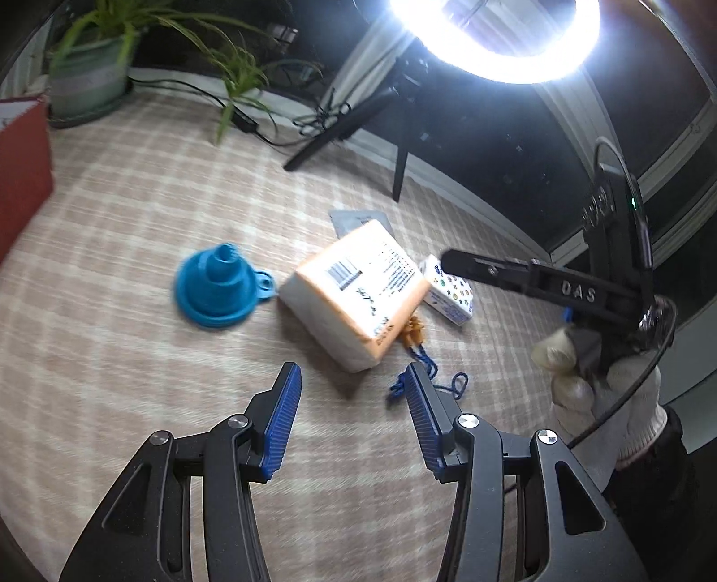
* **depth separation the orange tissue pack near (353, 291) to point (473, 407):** 69 mm
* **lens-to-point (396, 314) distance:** 202 mm
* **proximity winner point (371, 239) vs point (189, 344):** Point (189, 344)
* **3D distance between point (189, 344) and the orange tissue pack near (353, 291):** 117 mm
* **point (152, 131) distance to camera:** 215 mm
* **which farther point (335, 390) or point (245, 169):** Point (245, 169)
